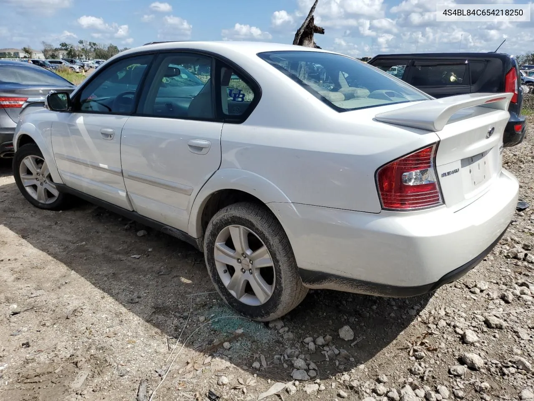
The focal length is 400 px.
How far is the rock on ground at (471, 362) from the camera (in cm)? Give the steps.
Edge pixels: (461, 355), (483, 366)
Physical size ~ 13.1 cm
Size in the image = sqrt((483 - 461)**2 + (366 - 355)**2) = 25 px
Depth = focal length * physical size / size in the image = 400 * 13.1 / 25 = 209.6 cm
